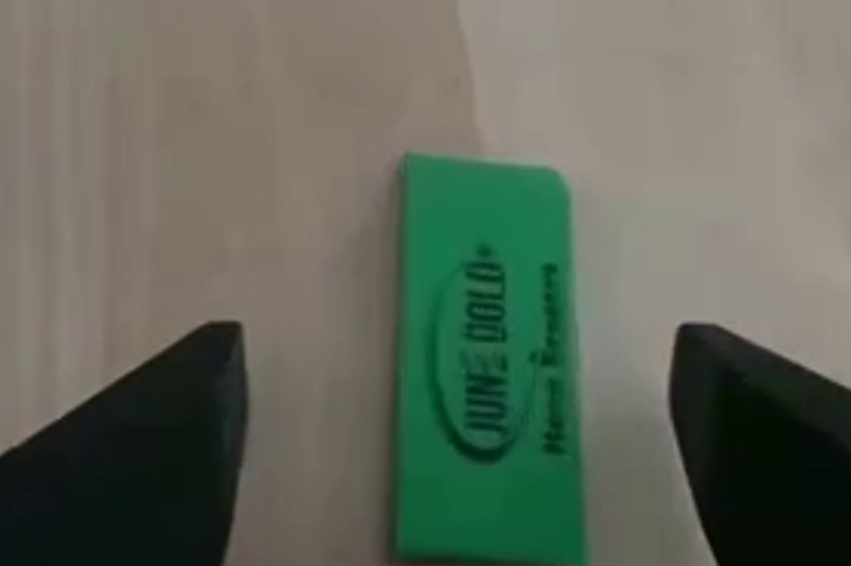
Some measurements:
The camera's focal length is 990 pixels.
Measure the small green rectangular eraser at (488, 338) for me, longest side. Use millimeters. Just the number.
46
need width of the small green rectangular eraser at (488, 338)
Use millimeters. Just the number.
20
